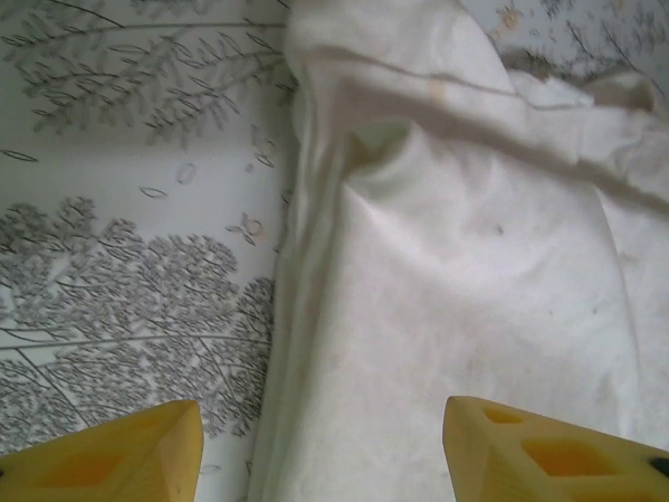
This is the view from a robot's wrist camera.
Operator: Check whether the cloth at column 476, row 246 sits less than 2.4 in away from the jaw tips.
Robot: no
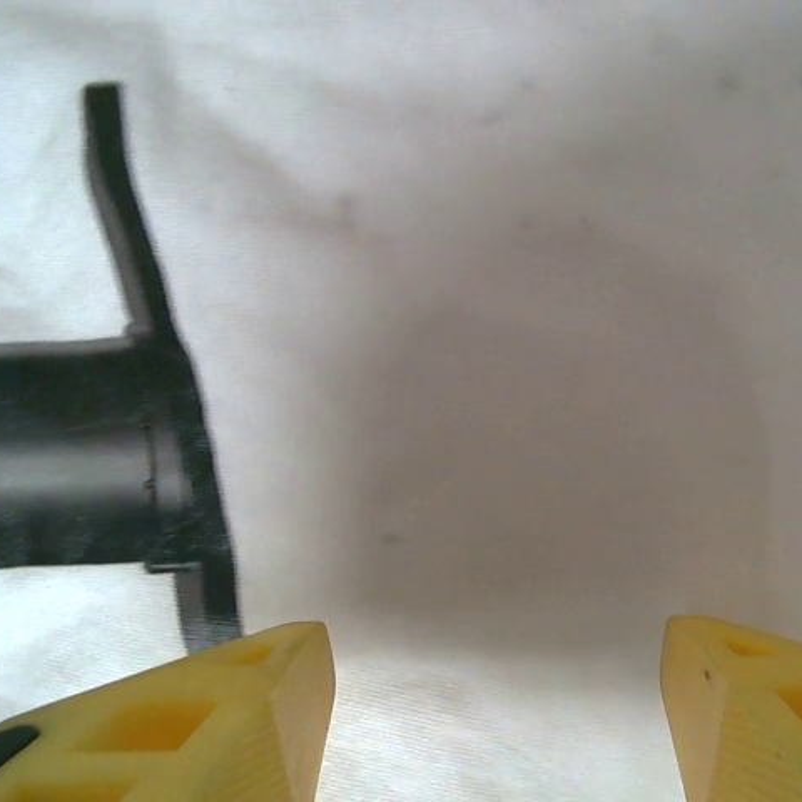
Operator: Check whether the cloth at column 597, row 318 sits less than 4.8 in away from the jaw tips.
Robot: yes
